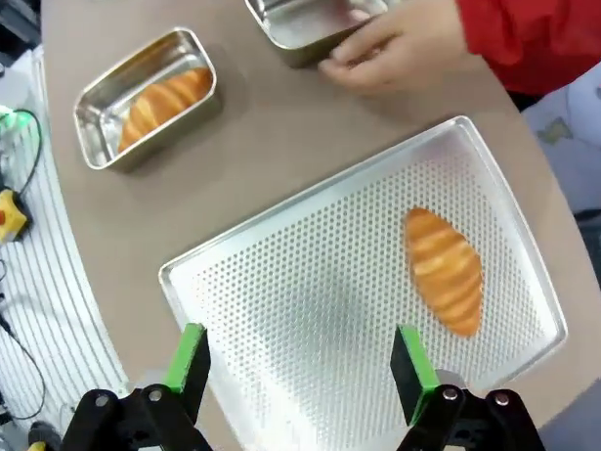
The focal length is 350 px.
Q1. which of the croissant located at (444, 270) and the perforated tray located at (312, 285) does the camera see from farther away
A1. That would be the perforated tray.

